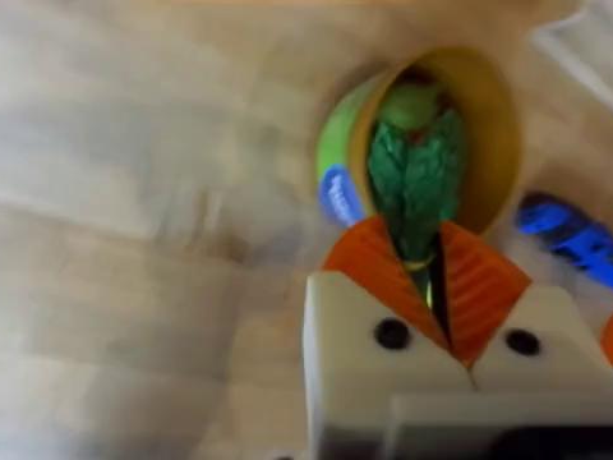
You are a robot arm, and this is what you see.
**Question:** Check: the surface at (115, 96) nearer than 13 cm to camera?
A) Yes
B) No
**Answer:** B)

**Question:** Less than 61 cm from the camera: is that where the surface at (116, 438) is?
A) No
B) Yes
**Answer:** B)

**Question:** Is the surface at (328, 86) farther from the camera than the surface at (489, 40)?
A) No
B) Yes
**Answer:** A)

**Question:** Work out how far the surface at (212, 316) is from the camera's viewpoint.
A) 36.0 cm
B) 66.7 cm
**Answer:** A)

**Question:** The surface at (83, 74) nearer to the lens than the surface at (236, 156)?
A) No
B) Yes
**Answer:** B)

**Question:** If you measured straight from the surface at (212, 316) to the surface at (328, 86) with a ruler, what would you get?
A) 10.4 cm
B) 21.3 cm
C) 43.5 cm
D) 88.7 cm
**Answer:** B)

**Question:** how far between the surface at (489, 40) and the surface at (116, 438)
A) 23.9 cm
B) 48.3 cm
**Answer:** B)

